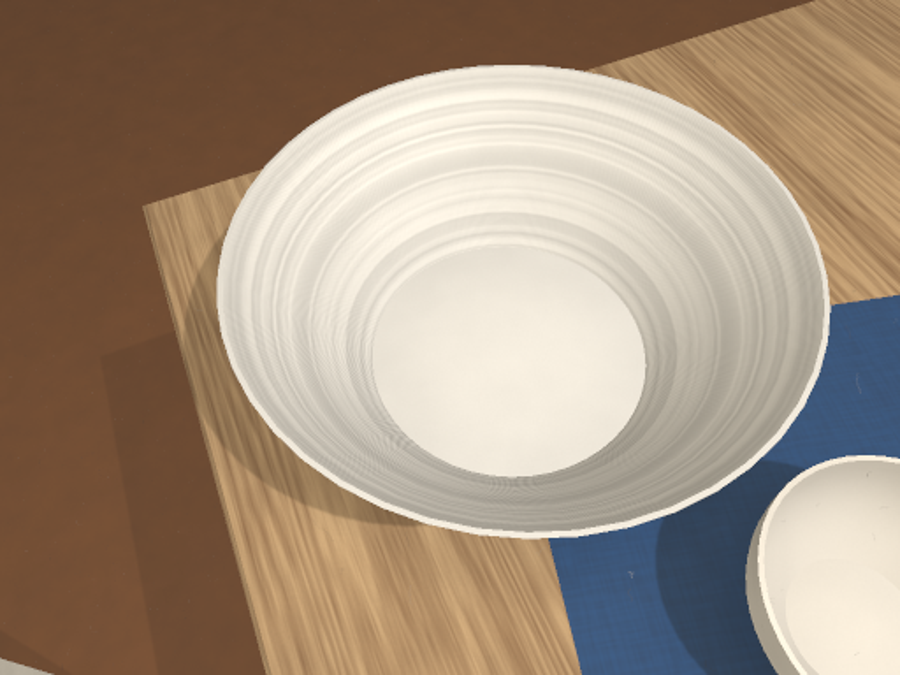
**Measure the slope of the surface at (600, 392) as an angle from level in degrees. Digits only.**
0

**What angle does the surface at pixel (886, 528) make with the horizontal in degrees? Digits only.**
49

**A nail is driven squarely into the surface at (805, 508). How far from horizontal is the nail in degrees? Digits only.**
31

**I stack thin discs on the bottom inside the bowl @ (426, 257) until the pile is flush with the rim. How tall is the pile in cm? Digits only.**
6.3

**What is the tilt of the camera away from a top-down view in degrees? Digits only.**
34

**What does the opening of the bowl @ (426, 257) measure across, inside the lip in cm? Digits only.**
19.2

